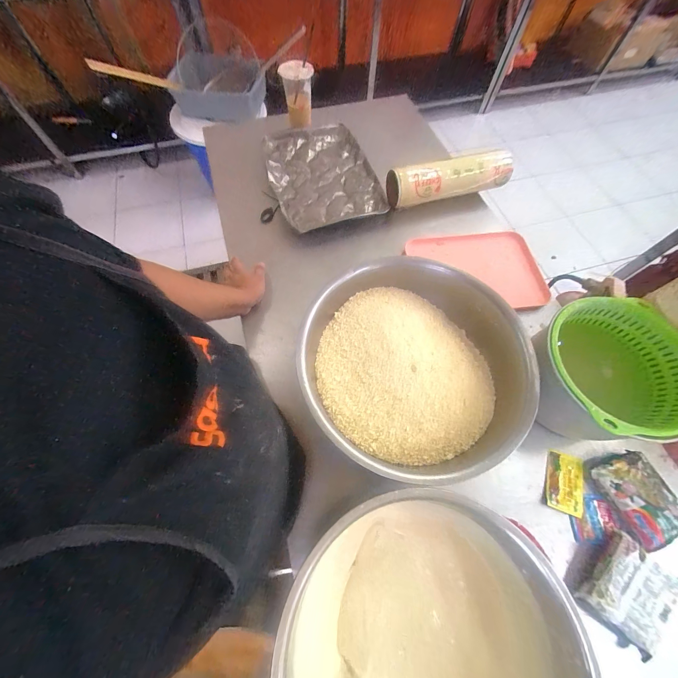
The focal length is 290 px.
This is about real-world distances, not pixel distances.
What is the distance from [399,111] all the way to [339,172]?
434 millimetres

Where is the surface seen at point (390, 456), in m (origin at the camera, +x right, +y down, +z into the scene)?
(0.083, 0.190, 0.474)

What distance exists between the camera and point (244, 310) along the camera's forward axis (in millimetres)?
624

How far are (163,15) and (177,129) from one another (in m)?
0.717

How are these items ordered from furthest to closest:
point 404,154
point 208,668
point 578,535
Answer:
point 404,154
point 208,668
point 578,535

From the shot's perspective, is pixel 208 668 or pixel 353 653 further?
pixel 208 668

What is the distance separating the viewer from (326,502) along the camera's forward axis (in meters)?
0.508

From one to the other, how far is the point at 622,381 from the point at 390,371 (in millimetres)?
462

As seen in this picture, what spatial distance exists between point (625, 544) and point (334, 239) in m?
0.775

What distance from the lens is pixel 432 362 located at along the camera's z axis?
509mm

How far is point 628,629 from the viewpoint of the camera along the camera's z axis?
0.420m

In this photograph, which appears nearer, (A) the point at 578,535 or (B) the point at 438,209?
(A) the point at 578,535

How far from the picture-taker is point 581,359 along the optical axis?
1.980ft

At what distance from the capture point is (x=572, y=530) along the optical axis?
0.499 metres

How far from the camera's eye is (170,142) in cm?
208.8

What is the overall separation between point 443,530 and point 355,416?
0.729ft

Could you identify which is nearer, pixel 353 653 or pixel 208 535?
pixel 208 535

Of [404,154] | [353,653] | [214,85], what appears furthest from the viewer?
[214,85]

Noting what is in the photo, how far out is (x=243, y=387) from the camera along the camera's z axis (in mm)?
320

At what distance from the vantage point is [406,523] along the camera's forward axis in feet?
1.545

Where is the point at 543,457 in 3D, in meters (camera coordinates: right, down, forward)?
(0.379, 0.218, 0.542)

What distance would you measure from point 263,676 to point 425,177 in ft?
4.494

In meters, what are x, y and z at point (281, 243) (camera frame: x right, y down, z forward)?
(-0.147, -0.241, 0.744)
